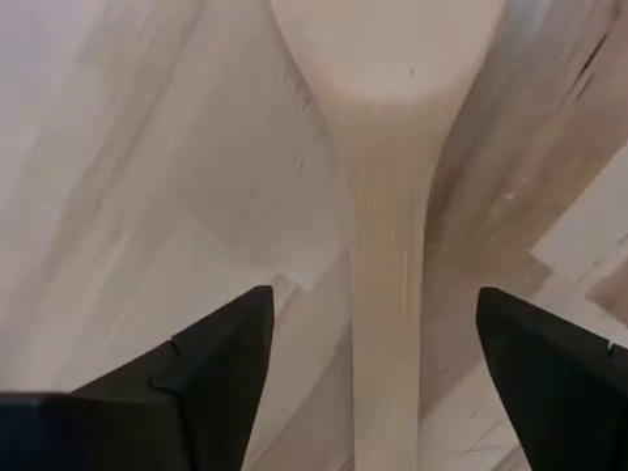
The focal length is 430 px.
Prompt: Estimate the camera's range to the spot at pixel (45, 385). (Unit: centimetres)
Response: 14.4 centimetres

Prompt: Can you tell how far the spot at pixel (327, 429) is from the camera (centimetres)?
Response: 14.1 centimetres

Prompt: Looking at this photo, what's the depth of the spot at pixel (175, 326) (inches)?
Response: 5.3 inches

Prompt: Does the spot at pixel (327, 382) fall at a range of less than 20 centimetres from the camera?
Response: Yes

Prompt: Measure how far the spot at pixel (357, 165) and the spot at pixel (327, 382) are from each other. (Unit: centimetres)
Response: 7.1 centimetres

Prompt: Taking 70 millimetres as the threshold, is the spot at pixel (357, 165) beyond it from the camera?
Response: Yes

